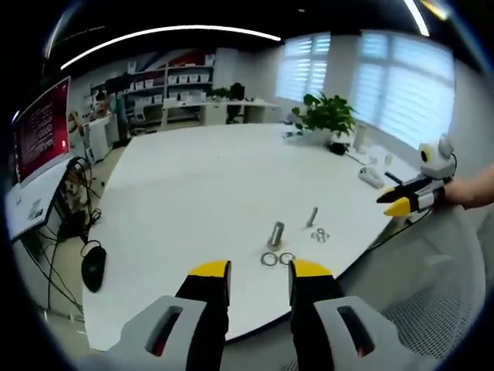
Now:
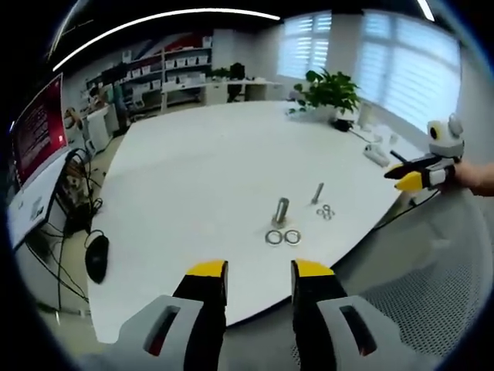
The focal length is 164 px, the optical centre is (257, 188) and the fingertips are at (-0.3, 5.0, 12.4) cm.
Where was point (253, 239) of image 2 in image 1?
[249, 260]
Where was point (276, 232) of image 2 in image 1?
[271, 254]
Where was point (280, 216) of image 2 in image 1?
[276, 240]
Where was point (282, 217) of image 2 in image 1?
[277, 240]
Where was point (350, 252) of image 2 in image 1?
[342, 274]
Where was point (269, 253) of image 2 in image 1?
[265, 275]
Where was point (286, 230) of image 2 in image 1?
[281, 253]
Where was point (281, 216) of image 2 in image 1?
[276, 240]
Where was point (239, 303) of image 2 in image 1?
[238, 319]
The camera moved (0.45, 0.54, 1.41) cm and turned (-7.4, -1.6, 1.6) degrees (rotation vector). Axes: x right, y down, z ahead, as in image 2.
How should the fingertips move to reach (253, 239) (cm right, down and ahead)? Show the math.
In image 1: (249, 260)
Lens distortion: small
Without the rotation = (249, 260) rotated by (7.4, 1.6, -1.6) degrees = (255, 236)
Parallax in y = 236 - 239 = -3 px, too small to triangulate
Depth by eye ≈ 30.3 cm
Right of the camera ≈ -0.7 cm
Down from the camera ≈ 9.9 cm
Offset = (right, down, depth) - fingertips = (-0.7, 9.9, 30.3) - (-0.3, 5.0, 12.4) = (-0.4, 4.9, 17.9) cm
If I closed now, would that point be between the fingertips? no
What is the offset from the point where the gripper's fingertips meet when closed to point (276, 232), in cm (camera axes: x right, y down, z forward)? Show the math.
In image 1: (271, 254)
Lens distortion: small
Without the rotation = (271, 254) rotated by (7.4, 1.6, -1.6) degrees = (276, 230)
Parallax in y = 230 - 232 = -2 px, too small to triangulate
Depth by eye ≈ 31.9 cm
Right of the camera ≈ 3.8 cm
Down from the camera ≈ 8.8 cm
Offset = (right, down, depth) - fingertips = (3.8, 8.8, 31.9) - (-0.3, 5.0, 12.4) = (4.1, 3.8, 19.5) cm
If I closed now, would that point be between the fingertips? no
